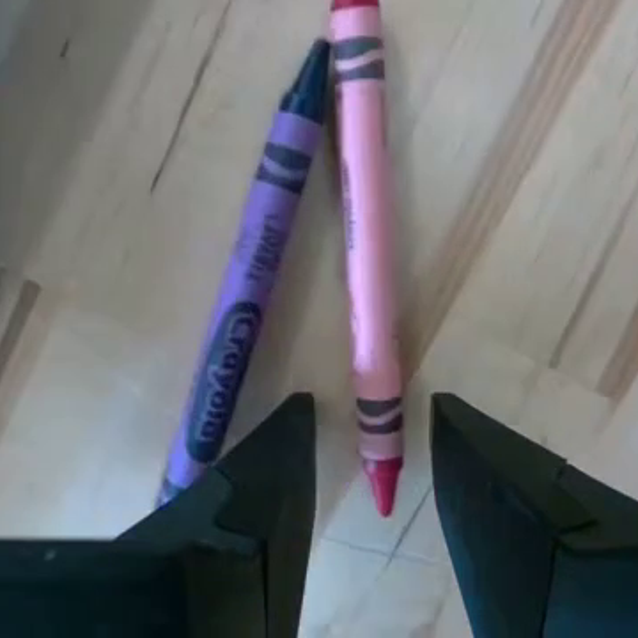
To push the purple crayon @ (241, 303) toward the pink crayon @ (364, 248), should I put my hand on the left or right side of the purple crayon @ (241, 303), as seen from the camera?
left
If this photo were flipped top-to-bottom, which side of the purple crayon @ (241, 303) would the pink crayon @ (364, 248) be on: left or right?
right
